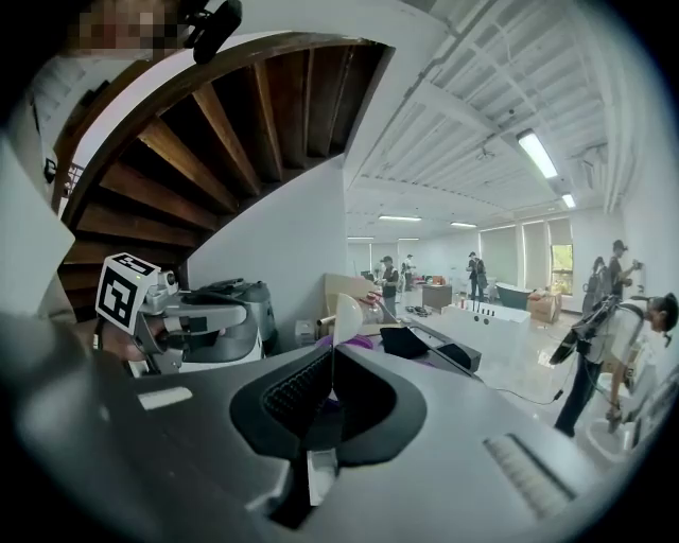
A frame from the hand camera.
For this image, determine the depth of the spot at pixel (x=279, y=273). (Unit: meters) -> 1.565 m.
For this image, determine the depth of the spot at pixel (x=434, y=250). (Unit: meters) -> 4.411 m.
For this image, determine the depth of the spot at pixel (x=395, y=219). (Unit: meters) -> 3.754 m.
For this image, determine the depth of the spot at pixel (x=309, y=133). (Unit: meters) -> 1.146 m.
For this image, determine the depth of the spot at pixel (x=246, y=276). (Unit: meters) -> 1.487 m.
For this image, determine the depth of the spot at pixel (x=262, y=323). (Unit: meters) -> 1.059 m.
